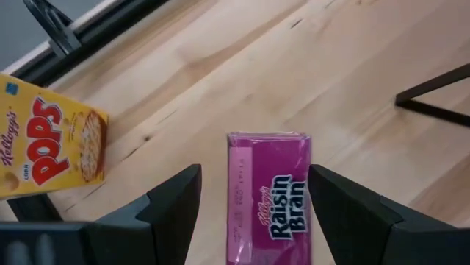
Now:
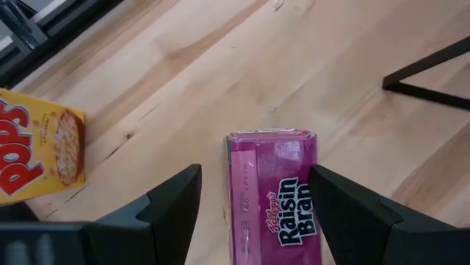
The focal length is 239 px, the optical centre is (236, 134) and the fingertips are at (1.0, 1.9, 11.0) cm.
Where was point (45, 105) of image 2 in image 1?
[75, 105]
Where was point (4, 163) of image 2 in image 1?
[37, 155]
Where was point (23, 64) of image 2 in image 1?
[58, 67]
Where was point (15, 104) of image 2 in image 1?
[50, 102]
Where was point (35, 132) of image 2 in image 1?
[65, 129]
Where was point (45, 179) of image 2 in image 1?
[69, 174]
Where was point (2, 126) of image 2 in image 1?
[38, 122]
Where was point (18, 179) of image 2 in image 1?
[47, 171]
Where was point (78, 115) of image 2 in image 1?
[102, 116]
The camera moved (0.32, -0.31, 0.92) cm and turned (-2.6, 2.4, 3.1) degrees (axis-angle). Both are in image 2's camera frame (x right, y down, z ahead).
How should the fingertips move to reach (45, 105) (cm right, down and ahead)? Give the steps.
Same point in image 1: (75, 105)
Lens distortion: small, but the point shifts too little to triangulate reliably
Depth by eye ≈ 18.3 cm
Right of the camera ≈ -14.9 cm
Down from the camera ≈ -2.2 cm
From the fingertips = (right, down, depth) − fingertips = (-14.9, -2.2, 18.3) − (1.0, 1.9, 11.0) = (-15.9, -4.1, 7.3) cm
Between the fingers? no
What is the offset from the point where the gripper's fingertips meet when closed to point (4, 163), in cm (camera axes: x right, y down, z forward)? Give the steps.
Same point in image 1: (37, 155)
Lens distortion: small
Corrected for the turn = (37, 155) rotated by (2.6, -2.4, -3.1) degrees = (22, 156)
Parallax in x = 22 − 4 = 18 px
Pixels from centre = 22 − 236 = -214 px
Depth = (focal length × move right − pixels from centre × move ahead) ÷ parallax = (239 × 0.32 − (-214) × 0.92) ÷ 18 = (76.48 − (-196.88)) ÷ 18 = 273.36 ÷ 18 = 15.2 cm
Right of the camera ≈ -15.0 cm
Down from the camera ≈ 1.9 cm
From the fingertips = (right, down, depth) − fingertips = (-15.0, 1.9, 15.2) − (1.0, 1.9, 11.0) = (-16.0, 0.0, 4.2) cm
Between the fingers? no
